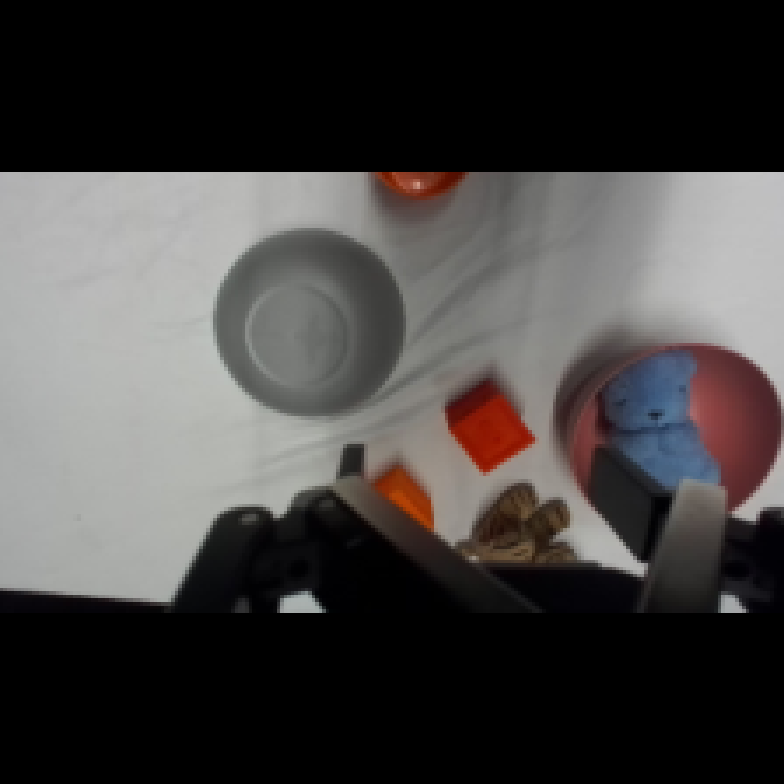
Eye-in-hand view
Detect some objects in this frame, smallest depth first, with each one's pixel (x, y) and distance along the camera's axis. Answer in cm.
1. gray bowl: [309, 323], 34.3 cm
2. blue teddy bear: [649, 404], 36.5 cm
3. orange block: [481, 421], 37.9 cm
4. pink bowl: [740, 418], 39.9 cm
5. orange block: [400, 488], 40.0 cm
6. brown striped plush toy: [516, 530], 44.0 cm

